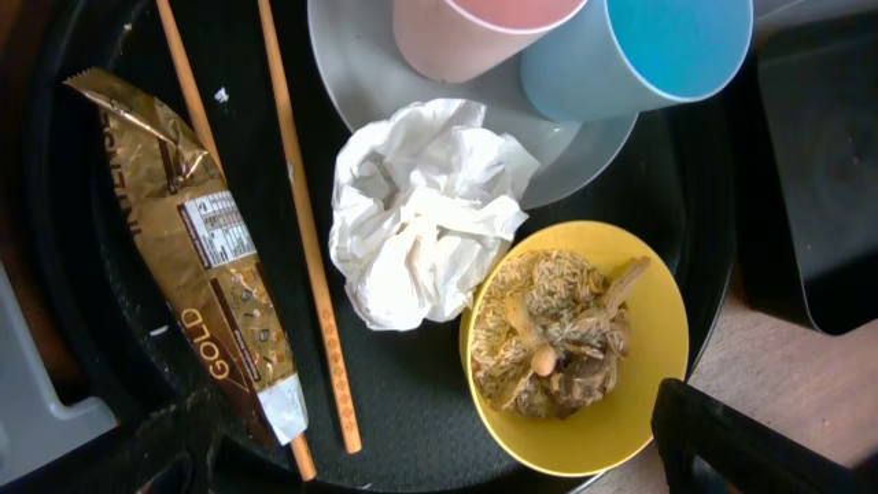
Prompt: How far sideways must you move the gripper to be aligned with the plate seen at (373, 83)?
Response: Left 1.3 inches.

Prompt: How far sideways must you move the gripper to be aligned with the small pale blue cup seen at (641, 55)?
Response: Right 3.7 inches.

Prompt: How far sideways must you move the gripper to be aligned with the pink cup seen at (458, 34)?
Response: Right 0.3 inches.

Prompt: Does the white tissue seen at (434, 173) lie closer than 3 inches to the tips of the claw? Answer yes or no.
Response: No.

Prompt: How far forward is the pink cup seen at (458, 34), measured from the fingertips along where the gripper points?
Response: ~4.5 inches.

Prompt: Please tell me the depth of the small pale blue cup seen at (641, 55) as seen from the camera.
Response: ~8.0 inches.

